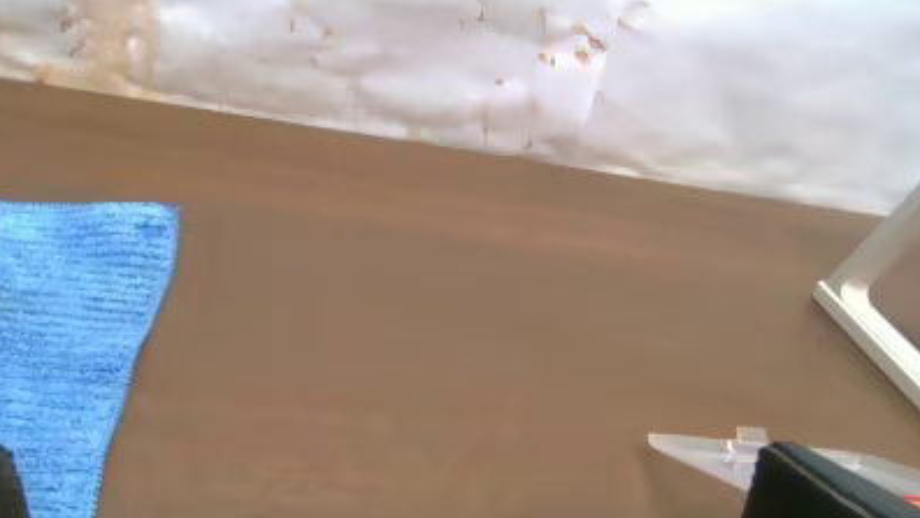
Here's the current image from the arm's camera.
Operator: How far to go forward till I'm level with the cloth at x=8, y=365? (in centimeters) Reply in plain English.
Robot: For the fingertips to be even with the cloth at x=8, y=365, the arm must advance 18 cm.
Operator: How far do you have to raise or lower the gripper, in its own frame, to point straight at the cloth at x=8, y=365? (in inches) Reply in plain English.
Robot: For the arm to point straight at the cloth at x=8, y=365, its up/down shift in the gripper frame is 5 in down.
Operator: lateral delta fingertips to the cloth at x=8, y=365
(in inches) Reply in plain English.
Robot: The left/right displacement of the cloth at x=8, y=365 relative to the tool tip is 7 in left.
